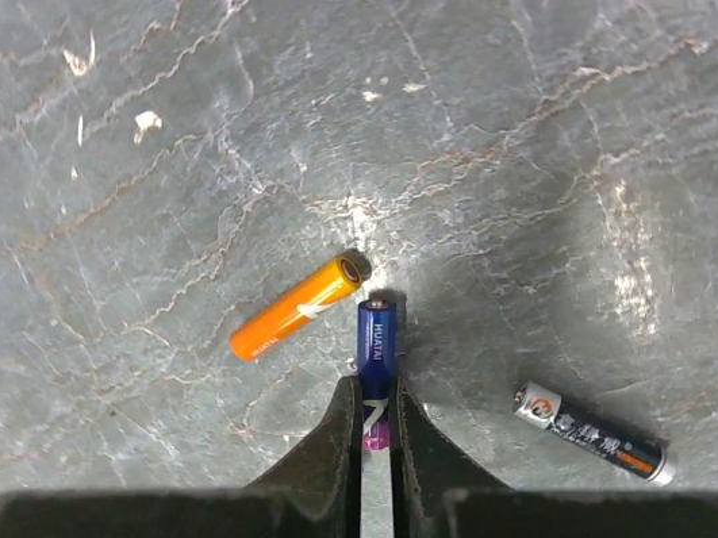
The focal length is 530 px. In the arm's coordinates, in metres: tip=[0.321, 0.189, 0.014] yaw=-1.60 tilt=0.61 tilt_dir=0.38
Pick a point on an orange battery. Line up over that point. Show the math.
Orange battery: at (334, 280)
Going straight down, the gripper lands at: (376, 389)
Gap right in the picture: about -0.010 m
Gap up in the picture: about 0.033 m
Picture right, in the arm's axes = (cos(yaw), sin(yaw)) = (cos(-1.60), sin(-1.60)) = (-0.029, -1.000)
Picture up, in the arm's axes = (-sin(yaw), cos(yaw)) = (1.000, -0.029)
Move = gap right * picture right + gap up * picture up = -0.010 * (-0.029, -1.000) + 0.033 * (1.000, -0.029) = (0.033, 0.009) m
New position = tip + move = (0.321, 0.189) + (0.033, 0.009) = (0.354, 0.198) m
Length of the move = sqrt(0.033^2 + 0.009^2) = 0.034 m
Already lined up (within 0.02 m)? 0.034 >= 0.02, so no
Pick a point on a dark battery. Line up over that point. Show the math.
Dark battery: at (634, 453)
Going straight down, the gripper lands at: (376, 389)
Gap right in the picture: about 0.068 m
Gap up in the picture: about -0.008 m
Picture right, in the arm's axes = (cos(yaw), sin(yaw)) = (cos(-1.60), sin(-1.60)) = (-0.029, -1.000)
Picture up, in the arm's axes = (-sin(yaw), cos(yaw)) = (1.000, -0.029)
Move = gap right * picture right + gap up * picture up = 0.068 * (-0.029, -1.000) + (-0.008) * (1.000, -0.029) = (-0.010, -0.068) m
New position = tip + move = (0.321, 0.189) + (-0.010, -0.068) = (0.311, 0.121) m
Length of the move = sqrt((-0.010)^2 + (-0.068)^2) = 0.069 m
Already lined up (within 0.02 m)? 0.069 >= 0.02, so no
